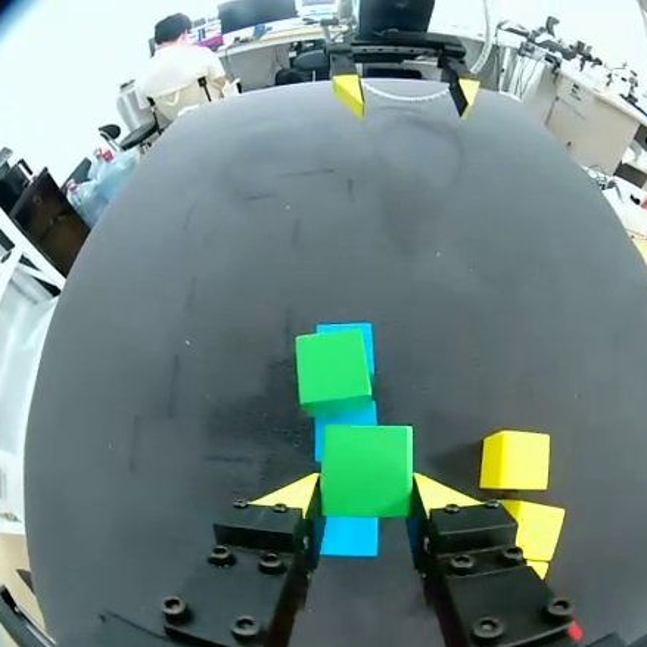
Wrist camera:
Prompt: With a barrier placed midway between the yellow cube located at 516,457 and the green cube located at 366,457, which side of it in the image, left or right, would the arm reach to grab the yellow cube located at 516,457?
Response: right

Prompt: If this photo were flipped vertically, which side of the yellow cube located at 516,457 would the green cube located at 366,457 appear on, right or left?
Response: left

